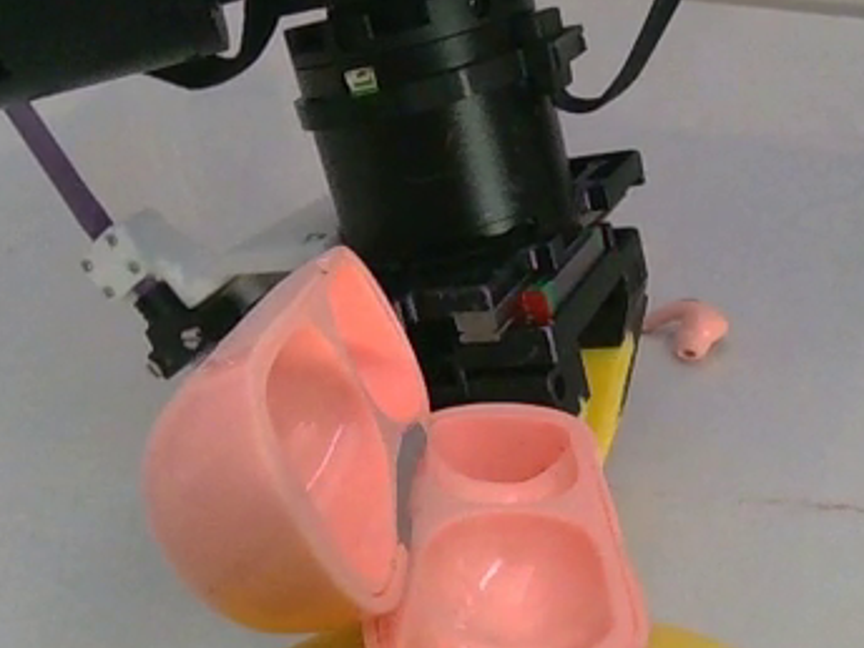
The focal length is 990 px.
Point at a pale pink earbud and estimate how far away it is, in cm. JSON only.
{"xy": [702, 322], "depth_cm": 34.5}
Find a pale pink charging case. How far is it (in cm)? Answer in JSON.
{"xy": [506, 629], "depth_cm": 7.2}
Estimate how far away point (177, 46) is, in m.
0.196
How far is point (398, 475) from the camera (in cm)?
8.5
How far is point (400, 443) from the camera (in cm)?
9.2
